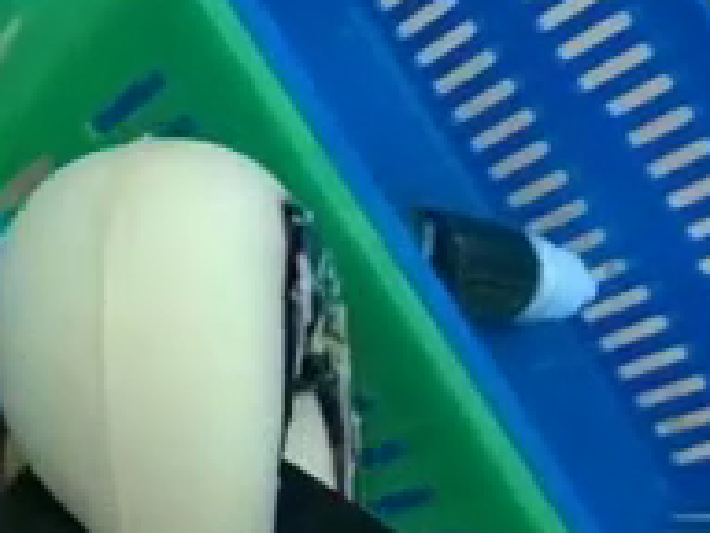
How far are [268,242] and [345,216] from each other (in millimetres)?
53

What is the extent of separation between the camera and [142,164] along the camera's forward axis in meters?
0.096

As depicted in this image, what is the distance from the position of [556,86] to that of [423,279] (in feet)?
0.347

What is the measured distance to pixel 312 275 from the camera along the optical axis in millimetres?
107

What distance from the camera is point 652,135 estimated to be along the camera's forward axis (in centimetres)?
24.6

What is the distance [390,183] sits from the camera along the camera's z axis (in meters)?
0.244

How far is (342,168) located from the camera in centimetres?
15.2

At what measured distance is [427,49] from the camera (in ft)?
0.834

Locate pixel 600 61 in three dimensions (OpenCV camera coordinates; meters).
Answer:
(0.044, -0.039, 0.244)

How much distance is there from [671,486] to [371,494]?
0.406ft

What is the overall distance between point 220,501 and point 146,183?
26 mm

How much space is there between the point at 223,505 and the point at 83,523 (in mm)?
10

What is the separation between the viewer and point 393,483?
0.158 meters

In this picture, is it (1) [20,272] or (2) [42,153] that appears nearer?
(1) [20,272]

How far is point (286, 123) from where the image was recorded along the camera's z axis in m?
0.148

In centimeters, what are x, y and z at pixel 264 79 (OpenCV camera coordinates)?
(-1.1, -2.3, 14.8)

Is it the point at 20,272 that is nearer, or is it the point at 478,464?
the point at 20,272

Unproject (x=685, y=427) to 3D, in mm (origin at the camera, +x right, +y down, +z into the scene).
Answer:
(63, 32, 264)

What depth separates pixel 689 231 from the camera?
0.250 metres
